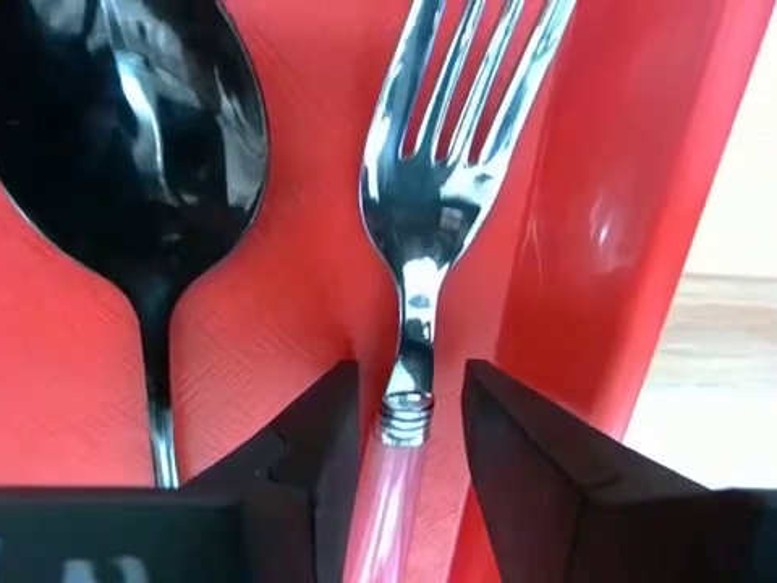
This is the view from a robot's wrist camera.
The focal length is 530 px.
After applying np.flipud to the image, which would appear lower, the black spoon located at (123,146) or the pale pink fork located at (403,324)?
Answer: the black spoon
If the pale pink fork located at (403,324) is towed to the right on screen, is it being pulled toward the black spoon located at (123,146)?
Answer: no
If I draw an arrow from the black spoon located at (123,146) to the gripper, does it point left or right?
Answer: right
